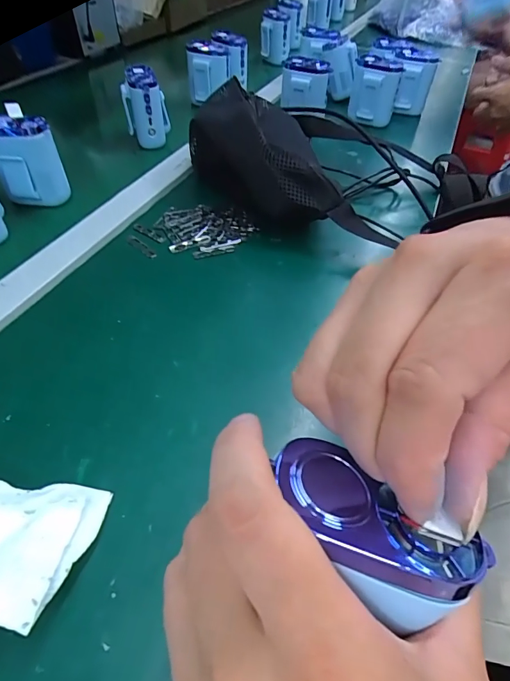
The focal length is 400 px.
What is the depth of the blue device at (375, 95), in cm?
60.6
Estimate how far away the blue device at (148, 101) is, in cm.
53.8
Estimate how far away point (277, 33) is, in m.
0.81
